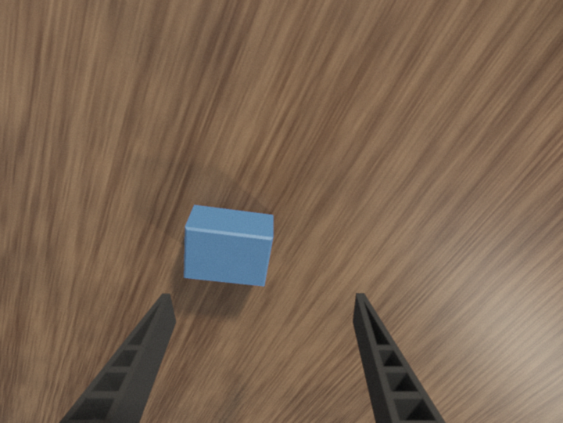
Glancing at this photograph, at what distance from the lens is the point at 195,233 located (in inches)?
7.05

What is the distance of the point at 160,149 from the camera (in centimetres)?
18.3

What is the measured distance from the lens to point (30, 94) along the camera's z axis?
167 mm

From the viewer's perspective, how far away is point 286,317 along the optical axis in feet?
0.82

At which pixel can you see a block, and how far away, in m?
(227, 245), 0.183 m

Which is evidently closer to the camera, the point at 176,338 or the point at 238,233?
the point at 238,233

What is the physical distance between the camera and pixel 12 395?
0.948 feet

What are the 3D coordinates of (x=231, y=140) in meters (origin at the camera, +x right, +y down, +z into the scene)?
(-0.027, -0.038, 0.182)

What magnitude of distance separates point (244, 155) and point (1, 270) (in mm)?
183

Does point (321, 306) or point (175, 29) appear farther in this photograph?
point (321, 306)

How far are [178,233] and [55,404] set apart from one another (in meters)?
0.23

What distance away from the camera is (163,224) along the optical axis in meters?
0.21

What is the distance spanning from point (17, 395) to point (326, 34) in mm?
372

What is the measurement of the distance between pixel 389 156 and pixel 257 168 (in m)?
0.07

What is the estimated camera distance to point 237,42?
0.519 ft

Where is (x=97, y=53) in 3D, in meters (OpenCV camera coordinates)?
(-0.088, -0.075, 0.159)

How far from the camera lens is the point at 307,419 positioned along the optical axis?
12.50 inches

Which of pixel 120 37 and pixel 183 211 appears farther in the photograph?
pixel 183 211
